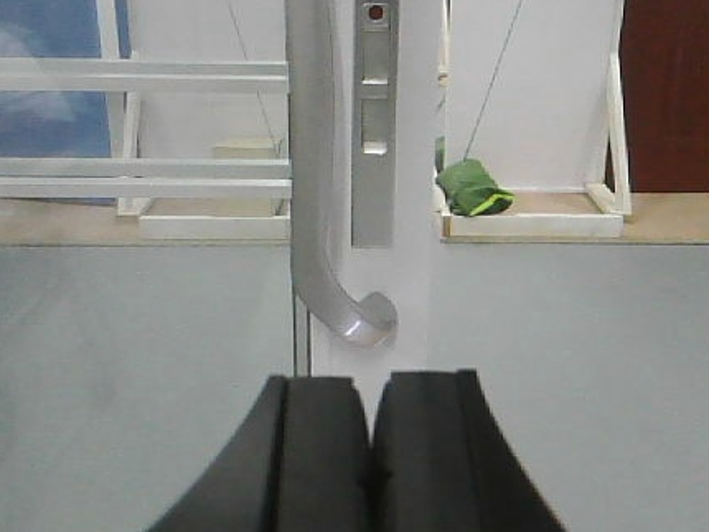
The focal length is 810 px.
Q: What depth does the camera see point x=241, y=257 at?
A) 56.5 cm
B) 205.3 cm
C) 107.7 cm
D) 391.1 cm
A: A
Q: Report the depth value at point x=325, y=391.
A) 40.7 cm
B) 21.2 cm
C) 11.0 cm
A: C
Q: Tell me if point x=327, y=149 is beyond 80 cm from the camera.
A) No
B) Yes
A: A
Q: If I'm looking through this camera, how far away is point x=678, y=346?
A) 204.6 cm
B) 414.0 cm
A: A
